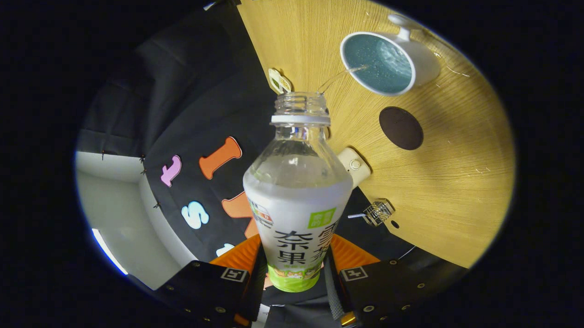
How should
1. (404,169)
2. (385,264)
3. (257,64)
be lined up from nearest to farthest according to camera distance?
1. (385,264)
2. (404,169)
3. (257,64)

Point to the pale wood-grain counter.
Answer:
(457, 182)

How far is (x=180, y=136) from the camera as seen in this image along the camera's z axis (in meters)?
0.803

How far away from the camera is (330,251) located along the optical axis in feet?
0.315

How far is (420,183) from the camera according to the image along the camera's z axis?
9.20 inches

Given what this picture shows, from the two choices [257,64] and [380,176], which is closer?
[380,176]

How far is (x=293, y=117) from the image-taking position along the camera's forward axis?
70 mm

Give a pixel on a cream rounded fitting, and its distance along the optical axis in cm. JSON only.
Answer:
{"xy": [354, 164], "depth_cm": 38.2}

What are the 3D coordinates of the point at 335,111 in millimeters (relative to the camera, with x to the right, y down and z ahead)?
(113, -159, 366)

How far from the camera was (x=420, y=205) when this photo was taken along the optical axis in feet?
0.856

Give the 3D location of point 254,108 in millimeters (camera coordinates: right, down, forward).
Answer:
(-205, -347, 762)

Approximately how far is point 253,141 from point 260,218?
706 mm

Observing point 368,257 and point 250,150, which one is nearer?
point 368,257

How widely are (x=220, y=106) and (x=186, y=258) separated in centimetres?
130.6

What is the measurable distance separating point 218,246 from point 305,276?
86.1 cm

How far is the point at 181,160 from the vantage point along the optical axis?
780 mm

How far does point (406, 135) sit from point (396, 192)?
8.42 inches

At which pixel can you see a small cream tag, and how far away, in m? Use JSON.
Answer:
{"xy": [279, 81], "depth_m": 0.472}

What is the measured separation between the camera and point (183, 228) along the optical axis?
72.9 centimetres

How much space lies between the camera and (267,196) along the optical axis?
0.064 meters

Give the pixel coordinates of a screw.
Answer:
(356, 216)
